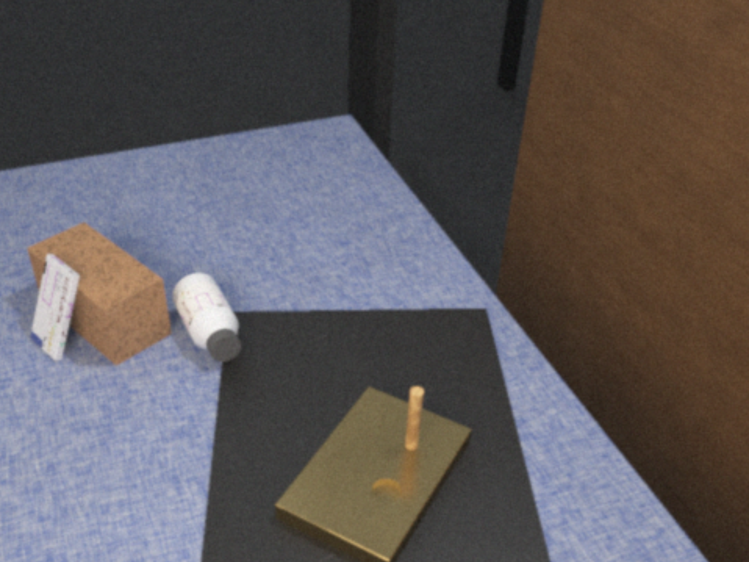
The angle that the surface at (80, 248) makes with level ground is 0°.
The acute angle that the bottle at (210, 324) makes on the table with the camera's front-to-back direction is 29°.
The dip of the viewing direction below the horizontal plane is 38°.
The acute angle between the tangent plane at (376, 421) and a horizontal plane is 0°.
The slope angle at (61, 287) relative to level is 66°.
